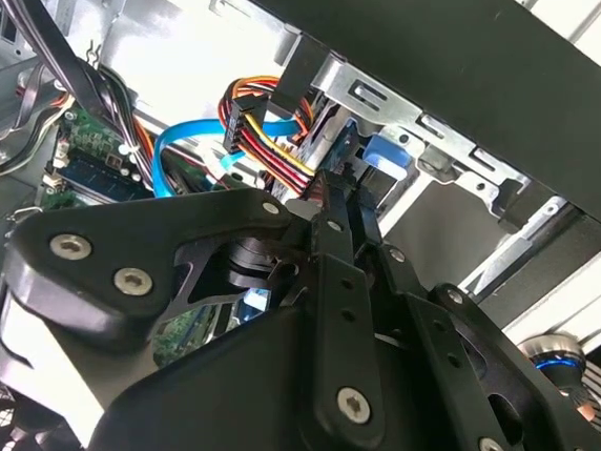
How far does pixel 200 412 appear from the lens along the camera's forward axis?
0.204 ft

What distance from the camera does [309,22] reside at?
4.47 inches

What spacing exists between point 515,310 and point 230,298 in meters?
0.12

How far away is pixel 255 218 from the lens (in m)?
0.11

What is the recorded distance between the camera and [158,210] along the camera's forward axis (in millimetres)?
93

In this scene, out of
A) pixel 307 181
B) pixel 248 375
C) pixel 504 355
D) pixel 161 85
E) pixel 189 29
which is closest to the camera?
pixel 248 375

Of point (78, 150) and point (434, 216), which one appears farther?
point (78, 150)

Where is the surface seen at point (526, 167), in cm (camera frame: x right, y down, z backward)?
(7.3, -1.9, -13.2)

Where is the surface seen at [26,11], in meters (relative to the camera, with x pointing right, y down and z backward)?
(-0.105, -0.083, -0.161)

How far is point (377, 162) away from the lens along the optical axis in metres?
0.15

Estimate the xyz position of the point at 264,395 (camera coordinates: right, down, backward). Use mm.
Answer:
(-6, 28, -69)

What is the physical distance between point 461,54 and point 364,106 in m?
0.03

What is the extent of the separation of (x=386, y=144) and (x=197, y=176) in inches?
6.43

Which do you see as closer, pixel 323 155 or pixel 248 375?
pixel 248 375

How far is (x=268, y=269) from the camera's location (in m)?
0.11

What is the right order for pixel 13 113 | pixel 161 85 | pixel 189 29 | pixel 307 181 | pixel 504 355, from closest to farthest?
pixel 504 355, pixel 307 181, pixel 13 113, pixel 189 29, pixel 161 85

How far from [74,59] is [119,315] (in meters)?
0.15

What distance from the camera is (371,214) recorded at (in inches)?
5.79

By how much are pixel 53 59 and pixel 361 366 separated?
180mm

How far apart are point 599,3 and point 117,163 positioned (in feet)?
1.14

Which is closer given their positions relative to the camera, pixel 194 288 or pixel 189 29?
pixel 194 288

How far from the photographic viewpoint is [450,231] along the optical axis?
22.6 centimetres

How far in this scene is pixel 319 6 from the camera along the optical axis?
11.1 centimetres
